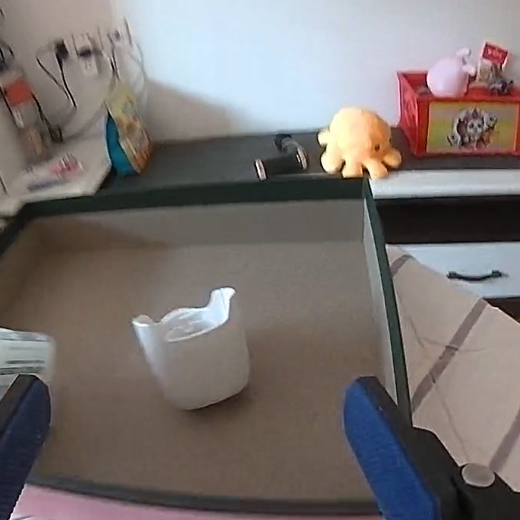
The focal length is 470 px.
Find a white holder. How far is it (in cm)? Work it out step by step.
Position in the image: (196, 350)
Opposite edges: (183, 308), (215, 402)
Span in the image = sqrt((215 - 183)^2 + (402 - 308)^2) = 99 px
Actual span ≈ 5.3 cm
Depth = focal length * actual span / span in the image = 470 * 5.3 / 99 = 25.2 cm
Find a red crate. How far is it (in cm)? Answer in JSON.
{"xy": [441, 126], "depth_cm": 99.5}
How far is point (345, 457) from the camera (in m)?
0.208
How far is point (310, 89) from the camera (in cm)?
120.4
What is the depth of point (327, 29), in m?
1.092
